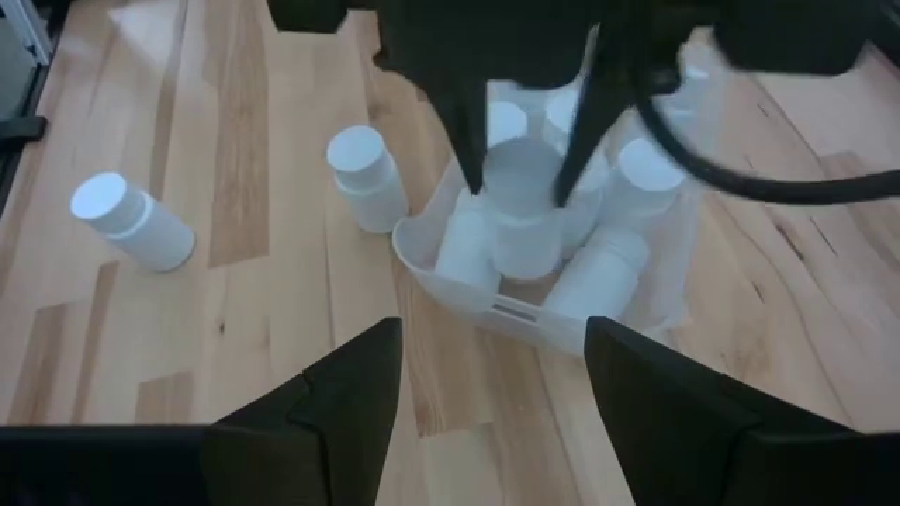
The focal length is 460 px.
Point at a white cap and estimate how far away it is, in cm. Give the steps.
Pixel: (107, 204)
Endpoints: (81, 184), (137, 222)
Apparent size = sqrt((137 - 81)^2 + (222 - 184)^2) = 68 px
Actual size ≈ 4.1 cm
Distance from the camera = focal length * actual size / apparent size = 460 * 4.1 / 68 = 27.7 cm
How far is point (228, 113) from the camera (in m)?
0.405
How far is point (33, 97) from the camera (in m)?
0.447
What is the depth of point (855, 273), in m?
0.275
